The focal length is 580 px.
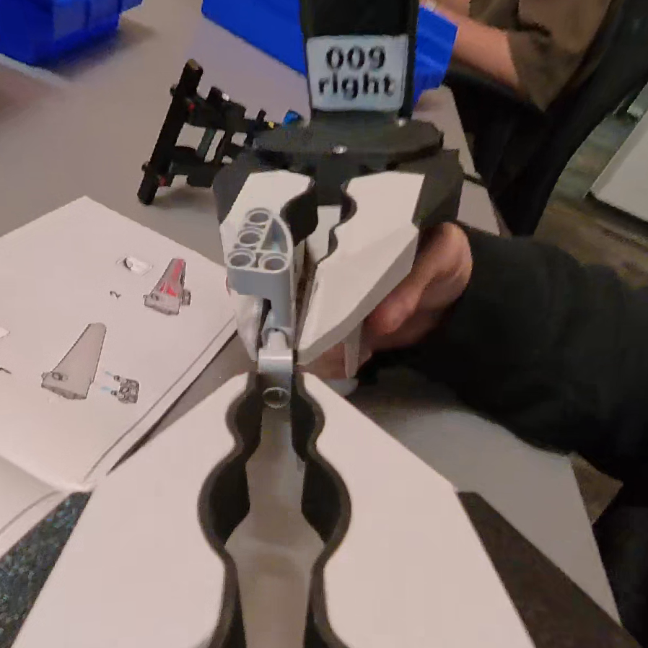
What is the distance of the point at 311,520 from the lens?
0.11m

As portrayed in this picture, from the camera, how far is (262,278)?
14.0cm

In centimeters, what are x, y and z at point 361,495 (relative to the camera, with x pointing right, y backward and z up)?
(0.6, -9.3, -2.9)

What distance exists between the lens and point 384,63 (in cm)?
26.3

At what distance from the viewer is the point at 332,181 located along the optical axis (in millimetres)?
244

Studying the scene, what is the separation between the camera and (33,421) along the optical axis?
214 mm

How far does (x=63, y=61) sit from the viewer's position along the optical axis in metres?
0.53

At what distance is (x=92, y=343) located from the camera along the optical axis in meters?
0.27

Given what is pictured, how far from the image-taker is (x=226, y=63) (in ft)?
2.35

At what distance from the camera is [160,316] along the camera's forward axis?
0.992ft
